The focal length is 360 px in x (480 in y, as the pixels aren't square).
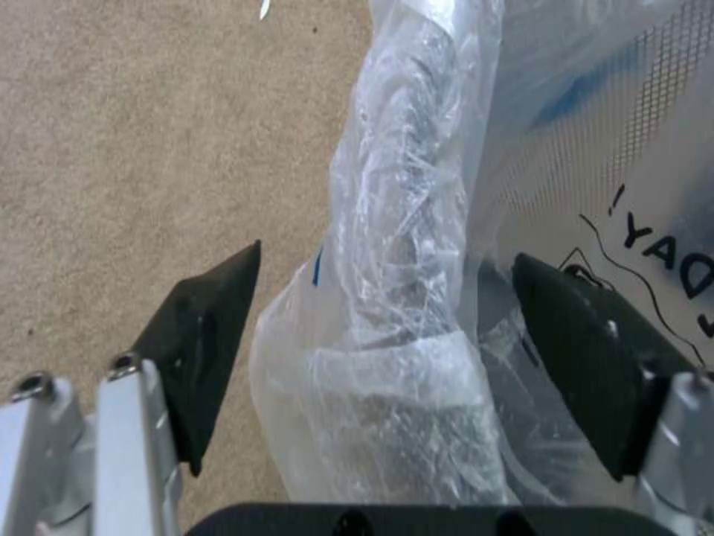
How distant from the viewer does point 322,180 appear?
0.381 meters

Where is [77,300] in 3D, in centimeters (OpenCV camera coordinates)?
(-25.5, 2.0, 32.3)

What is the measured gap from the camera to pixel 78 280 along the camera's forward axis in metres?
0.328

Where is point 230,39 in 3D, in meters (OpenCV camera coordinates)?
(-0.148, -0.197, 0.411)

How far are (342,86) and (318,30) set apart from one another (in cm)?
6.2

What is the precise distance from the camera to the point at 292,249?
358 millimetres

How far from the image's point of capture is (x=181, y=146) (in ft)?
1.224

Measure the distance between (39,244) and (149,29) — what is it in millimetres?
208

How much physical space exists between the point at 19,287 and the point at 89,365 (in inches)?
3.49

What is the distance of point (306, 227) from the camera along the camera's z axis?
0.366 meters

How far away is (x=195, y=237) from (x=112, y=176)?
100mm

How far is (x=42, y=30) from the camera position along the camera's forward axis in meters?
0.394

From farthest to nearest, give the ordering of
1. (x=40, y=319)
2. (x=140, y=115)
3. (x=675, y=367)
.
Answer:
(x=140, y=115) > (x=40, y=319) > (x=675, y=367)

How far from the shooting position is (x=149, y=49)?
1.304 ft

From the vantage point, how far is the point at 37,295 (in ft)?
1.054

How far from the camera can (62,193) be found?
349 millimetres

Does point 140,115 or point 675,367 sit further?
point 140,115

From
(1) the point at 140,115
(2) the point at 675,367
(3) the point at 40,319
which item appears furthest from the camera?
(1) the point at 140,115

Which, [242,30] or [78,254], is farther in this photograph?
[242,30]

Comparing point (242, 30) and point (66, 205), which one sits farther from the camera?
point (242, 30)

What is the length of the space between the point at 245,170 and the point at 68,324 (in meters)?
0.190

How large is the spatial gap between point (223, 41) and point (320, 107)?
126 mm

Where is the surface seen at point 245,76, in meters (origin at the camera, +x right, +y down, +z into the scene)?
(-0.127, -0.161, 0.401)
